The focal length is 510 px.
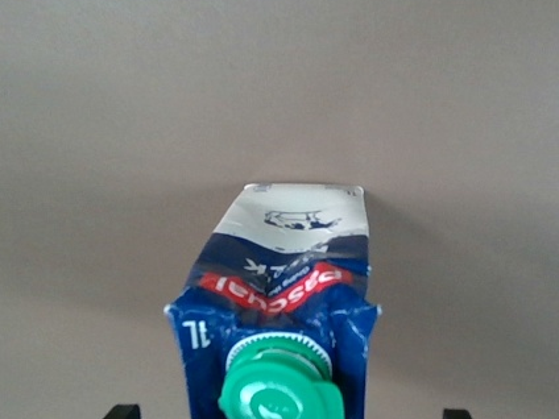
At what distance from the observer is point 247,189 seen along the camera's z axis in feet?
1.03

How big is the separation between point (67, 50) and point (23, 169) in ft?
0.27

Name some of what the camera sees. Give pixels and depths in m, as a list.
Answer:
- milk (281, 352): 0.138 m
- green cap (281, 402): 0.136 m

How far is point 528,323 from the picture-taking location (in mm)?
326

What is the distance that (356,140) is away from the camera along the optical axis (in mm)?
313

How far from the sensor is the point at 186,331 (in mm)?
147

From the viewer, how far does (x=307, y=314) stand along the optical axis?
150 millimetres

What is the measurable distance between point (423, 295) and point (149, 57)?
228mm

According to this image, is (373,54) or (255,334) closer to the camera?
(255,334)

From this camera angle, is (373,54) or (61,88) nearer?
(373,54)

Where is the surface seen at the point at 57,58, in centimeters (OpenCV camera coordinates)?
(-13.3, -9.0, 32.4)

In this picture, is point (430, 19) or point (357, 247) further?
point (430, 19)

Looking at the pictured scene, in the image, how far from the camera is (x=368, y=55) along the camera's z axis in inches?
11.87

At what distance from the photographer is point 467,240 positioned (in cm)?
31.9

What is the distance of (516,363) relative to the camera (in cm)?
33.3

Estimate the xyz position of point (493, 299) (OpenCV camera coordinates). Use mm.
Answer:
(143, 60, 325)

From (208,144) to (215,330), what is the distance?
0.637ft

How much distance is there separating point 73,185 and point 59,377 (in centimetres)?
14.3
